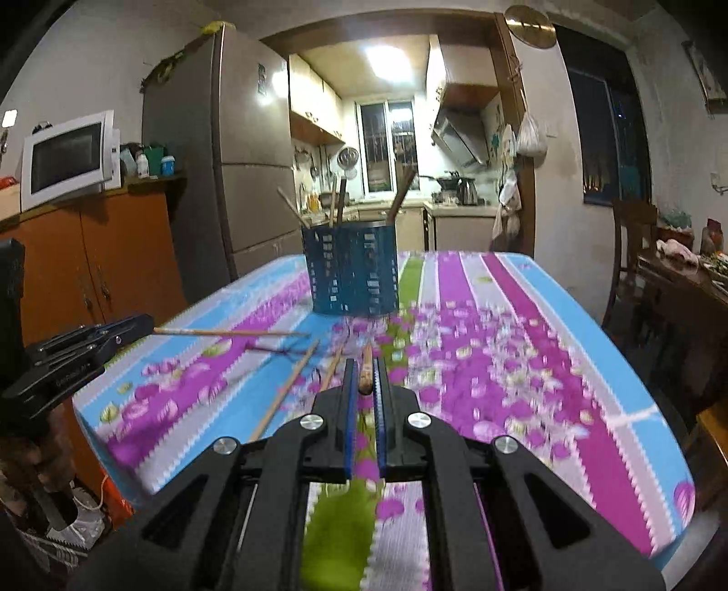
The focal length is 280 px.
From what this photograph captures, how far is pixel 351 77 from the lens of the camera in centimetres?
238.8

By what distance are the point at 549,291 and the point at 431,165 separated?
3329 mm

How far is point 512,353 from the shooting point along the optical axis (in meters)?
0.298

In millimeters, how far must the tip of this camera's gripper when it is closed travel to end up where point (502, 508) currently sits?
90

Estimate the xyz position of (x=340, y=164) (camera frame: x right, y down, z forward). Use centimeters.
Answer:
(-33.6, -179.2, 336.7)

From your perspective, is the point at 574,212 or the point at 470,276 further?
the point at 574,212

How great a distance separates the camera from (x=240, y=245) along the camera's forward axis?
39.61 inches

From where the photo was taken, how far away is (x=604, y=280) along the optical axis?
1.341 meters

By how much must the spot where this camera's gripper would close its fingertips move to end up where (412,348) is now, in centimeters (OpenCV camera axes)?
(5.6, 2.1, 20.7)

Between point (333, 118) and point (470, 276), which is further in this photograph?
point (333, 118)

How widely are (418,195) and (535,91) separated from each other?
2.429 metres

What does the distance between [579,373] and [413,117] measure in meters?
3.826

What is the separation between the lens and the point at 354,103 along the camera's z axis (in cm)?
309.2

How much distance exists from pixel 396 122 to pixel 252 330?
12.184ft

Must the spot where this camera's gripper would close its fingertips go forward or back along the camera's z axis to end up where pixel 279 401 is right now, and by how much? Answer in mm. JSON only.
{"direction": "forward", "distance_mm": 128}

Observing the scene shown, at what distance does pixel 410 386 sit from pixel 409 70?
325.2cm

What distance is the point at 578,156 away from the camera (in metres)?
1.112

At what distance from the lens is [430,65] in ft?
6.138

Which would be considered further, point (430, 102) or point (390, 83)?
point (390, 83)

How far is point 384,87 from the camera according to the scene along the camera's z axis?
2.722m

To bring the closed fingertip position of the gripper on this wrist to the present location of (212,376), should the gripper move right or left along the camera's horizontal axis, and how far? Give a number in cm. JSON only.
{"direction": "left", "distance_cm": 19.4}

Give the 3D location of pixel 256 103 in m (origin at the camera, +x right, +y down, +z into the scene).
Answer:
(-0.493, -0.888, 0.953)

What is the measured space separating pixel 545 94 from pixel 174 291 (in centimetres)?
214.4

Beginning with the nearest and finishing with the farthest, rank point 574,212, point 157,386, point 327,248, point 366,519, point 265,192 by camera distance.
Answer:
point 366,519 → point 157,386 → point 327,248 → point 265,192 → point 574,212

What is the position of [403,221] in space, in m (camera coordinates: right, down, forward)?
(0.434, -0.915, 3.107)

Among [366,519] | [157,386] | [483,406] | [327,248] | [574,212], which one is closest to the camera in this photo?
[366,519]

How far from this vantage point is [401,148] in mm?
3315
